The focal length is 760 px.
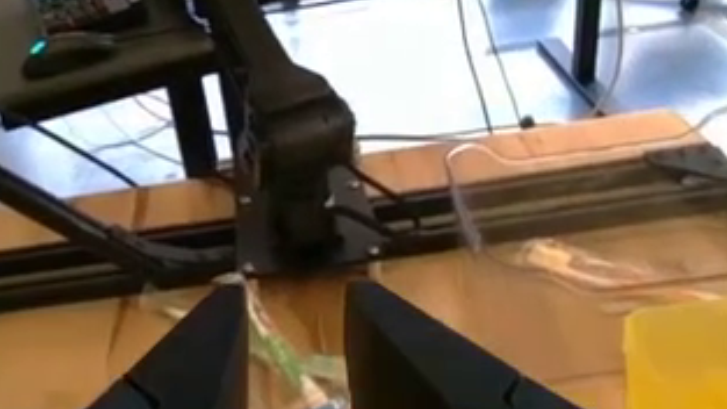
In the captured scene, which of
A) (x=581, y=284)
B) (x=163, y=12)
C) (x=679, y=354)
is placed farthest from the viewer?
(x=163, y=12)

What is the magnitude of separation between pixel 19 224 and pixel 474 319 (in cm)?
46.4

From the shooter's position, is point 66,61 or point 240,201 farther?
point 66,61

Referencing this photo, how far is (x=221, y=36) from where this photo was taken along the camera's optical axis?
2.165 feet

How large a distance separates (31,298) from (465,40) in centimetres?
276.6

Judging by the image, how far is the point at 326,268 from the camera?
2.119 feet

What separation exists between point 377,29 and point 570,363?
2968 mm

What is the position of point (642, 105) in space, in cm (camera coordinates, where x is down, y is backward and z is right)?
(-33.5, -269.8, 91.6)

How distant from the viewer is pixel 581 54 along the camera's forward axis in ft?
9.296

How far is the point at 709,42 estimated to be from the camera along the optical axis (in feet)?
10.078

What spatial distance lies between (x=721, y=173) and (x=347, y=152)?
0.337 metres

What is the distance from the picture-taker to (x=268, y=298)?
0.633 m

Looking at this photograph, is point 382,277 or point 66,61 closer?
point 382,277

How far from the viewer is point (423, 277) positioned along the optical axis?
646 mm

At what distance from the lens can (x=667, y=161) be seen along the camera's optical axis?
0.738m

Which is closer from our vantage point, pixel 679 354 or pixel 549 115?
pixel 679 354

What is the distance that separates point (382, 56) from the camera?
123.83 inches

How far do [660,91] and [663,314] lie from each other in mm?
2447

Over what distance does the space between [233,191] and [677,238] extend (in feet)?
1.277

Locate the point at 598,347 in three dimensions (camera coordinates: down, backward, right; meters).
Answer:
(0.101, -0.573, 0.163)

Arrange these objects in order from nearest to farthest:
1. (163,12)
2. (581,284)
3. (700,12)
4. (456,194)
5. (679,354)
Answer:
1. (679,354)
2. (581,284)
3. (456,194)
4. (163,12)
5. (700,12)

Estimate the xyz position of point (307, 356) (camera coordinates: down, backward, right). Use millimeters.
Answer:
(115, -573, -44)

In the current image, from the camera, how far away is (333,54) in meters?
3.210
